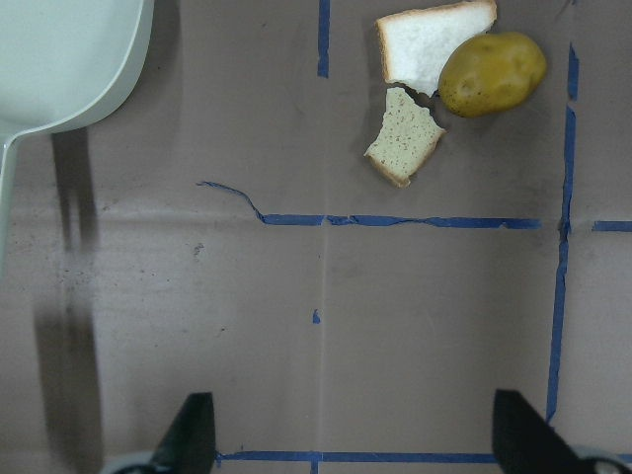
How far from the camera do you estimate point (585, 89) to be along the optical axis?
17.04 inches

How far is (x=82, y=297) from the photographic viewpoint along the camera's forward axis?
1.469 ft

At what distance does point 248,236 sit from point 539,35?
33.3cm

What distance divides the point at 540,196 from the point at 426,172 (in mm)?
113

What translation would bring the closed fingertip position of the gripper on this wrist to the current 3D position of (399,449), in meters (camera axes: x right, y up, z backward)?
(0.071, -0.158, -0.304)

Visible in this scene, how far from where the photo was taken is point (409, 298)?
17.73 inches

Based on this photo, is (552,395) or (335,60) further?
(552,395)

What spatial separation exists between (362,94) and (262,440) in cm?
35.5

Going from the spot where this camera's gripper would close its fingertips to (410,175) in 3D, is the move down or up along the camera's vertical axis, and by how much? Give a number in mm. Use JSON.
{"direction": "up", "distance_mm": 114}

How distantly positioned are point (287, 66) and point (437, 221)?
20.4 cm

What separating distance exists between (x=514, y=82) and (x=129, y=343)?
0.425 metres

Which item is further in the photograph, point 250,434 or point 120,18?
point 250,434

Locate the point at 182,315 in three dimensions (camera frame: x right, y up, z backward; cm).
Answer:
(-13.3, -7.7, -45.0)

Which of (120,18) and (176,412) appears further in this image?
(176,412)

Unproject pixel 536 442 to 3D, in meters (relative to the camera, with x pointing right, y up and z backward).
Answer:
(0.056, -0.052, -0.116)

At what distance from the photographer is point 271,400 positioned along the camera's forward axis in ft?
1.505

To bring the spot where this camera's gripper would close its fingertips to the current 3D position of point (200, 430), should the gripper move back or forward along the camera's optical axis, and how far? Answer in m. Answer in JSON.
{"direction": "back", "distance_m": 0.029}

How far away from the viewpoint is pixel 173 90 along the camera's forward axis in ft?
1.411

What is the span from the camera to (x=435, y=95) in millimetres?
431

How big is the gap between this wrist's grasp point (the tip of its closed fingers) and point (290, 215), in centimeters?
29.5

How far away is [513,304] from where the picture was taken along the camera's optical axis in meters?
0.452

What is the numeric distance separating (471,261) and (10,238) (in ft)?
1.467

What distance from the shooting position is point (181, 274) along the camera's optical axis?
44.6 cm

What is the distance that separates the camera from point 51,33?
1.389 ft

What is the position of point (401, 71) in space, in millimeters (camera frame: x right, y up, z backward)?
(76, 151, -419)
